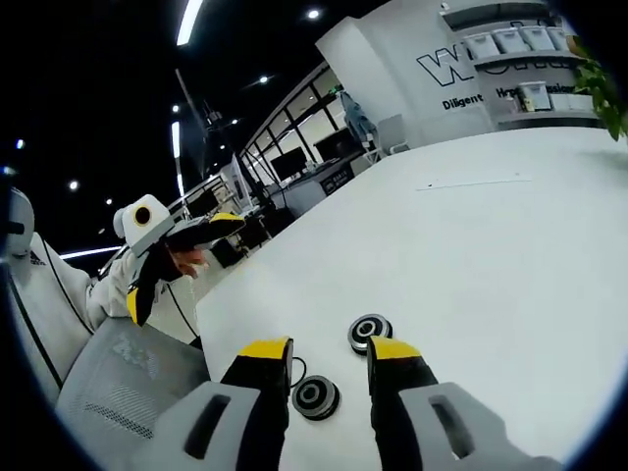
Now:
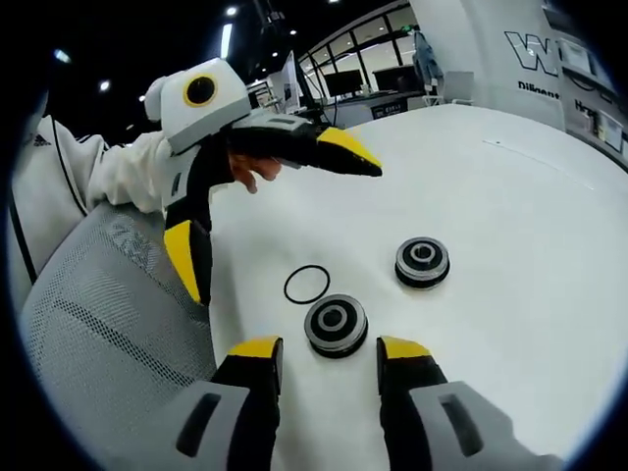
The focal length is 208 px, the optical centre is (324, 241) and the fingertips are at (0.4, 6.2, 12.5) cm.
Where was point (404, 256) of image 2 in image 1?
[353, 335]
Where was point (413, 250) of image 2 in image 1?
[358, 329]
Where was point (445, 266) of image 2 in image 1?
[388, 331]
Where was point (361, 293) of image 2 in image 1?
[328, 371]
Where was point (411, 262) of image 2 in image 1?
[359, 338]
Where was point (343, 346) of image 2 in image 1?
[322, 410]
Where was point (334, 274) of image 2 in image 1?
[307, 361]
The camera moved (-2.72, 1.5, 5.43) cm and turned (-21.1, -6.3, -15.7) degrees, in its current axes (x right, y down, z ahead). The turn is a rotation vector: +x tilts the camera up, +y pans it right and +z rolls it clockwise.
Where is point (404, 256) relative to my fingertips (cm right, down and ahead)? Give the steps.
Same point in image 1: (353, 335)
Lens distortion: too large to triangulate
Depth ≈ 14.9 cm
Right of the camera ≈ 6.1 cm
Down from the camera ≈ 1.2 cm
Offset = (right, down, depth) - fingertips = (6.1, 1.2, 14.9) - (0.4, 6.2, 12.5) = (5.7, -5.0, 2.4) cm
Between the fingers? no
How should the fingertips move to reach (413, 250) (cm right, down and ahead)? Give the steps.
Same point in image 1: (358, 329)
Lens distortion: too large to triangulate
Depth ≈ 14.6 cm
Right of the camera ≈ 6.7 cm
Down from the camera ≈ 0.7 cm
Offset = (right, down, depth) - fingertips = (6.7, 0.7, 14.6) - (0.4, 6.2, 12.5) = (6.3, -5.5, 2.1) cm
Between the fingers? no
